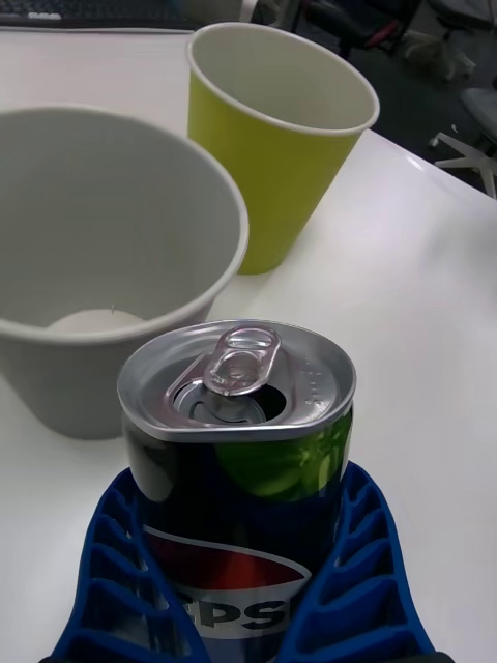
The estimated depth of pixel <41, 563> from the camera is 332 millimetres.
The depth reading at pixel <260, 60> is 487 millimetres.
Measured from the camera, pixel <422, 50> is 3281 millimetres away.
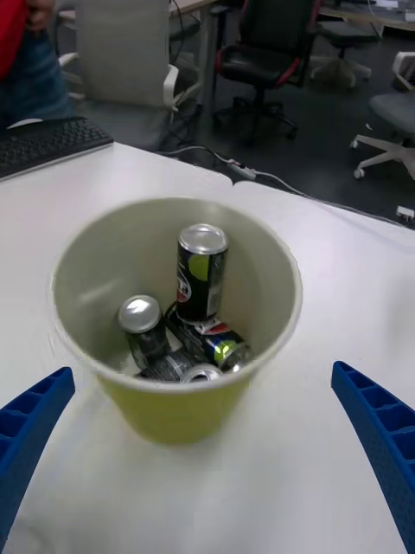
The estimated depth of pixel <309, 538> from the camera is 355 millimetres.
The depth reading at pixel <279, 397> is 451 millimetres.
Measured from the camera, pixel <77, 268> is 308 millimetres away.
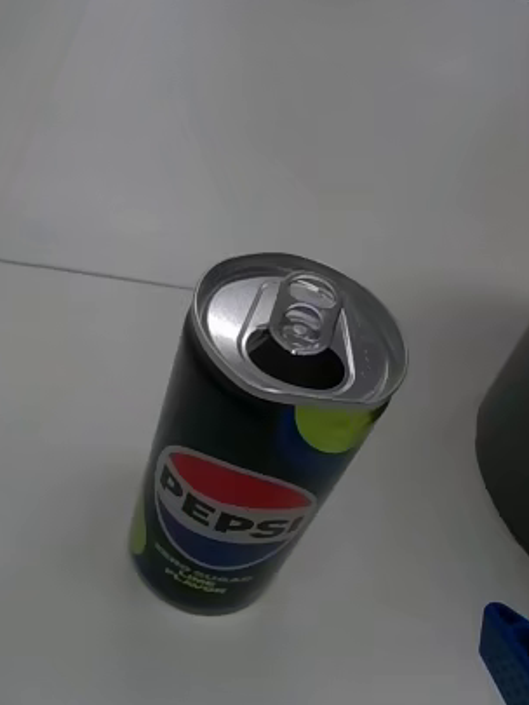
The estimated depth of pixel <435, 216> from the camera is 442 millimetres.
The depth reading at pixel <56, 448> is 245 millimetres.
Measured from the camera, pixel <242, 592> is 207 millimetres away.
